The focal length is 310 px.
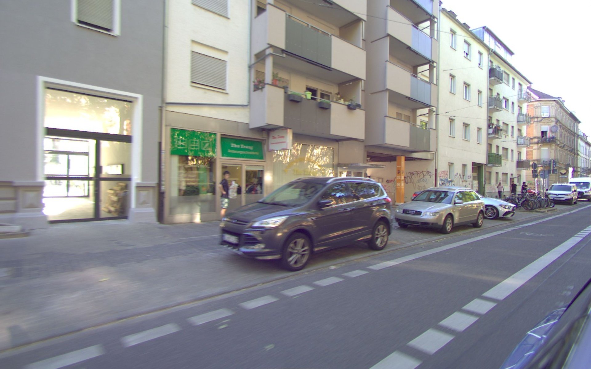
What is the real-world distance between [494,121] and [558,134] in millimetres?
34257

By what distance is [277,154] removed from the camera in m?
13.3

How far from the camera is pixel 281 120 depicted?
11.4 m

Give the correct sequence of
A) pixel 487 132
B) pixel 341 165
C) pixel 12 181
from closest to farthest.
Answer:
pixel 12 181 → pixel 341 165 → pixel 487 132

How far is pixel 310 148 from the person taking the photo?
1459cm

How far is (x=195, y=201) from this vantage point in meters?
10.9

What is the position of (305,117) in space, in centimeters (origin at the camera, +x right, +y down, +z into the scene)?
(54, -244, 1212)

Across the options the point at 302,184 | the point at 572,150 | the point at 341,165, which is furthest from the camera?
the point at 572,150

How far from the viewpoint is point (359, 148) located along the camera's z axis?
16897 millimetres

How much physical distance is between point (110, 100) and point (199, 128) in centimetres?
293

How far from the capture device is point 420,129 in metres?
18.2

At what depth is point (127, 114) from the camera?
10483mm

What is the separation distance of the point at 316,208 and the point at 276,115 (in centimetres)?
613

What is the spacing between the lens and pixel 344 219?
251 inches

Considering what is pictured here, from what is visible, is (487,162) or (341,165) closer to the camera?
(341,165)

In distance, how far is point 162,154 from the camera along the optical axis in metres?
9.89

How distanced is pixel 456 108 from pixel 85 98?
24922 millimetres

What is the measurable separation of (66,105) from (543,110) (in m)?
63.5

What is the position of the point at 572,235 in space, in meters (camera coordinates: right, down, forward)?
(8.53, 1.60, 9.28)

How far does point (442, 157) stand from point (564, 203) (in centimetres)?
1164

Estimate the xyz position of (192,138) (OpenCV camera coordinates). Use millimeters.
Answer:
(-3476, -1444, 10751)

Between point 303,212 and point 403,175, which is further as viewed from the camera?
point 403,175

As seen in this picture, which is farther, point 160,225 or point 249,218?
point 160,225
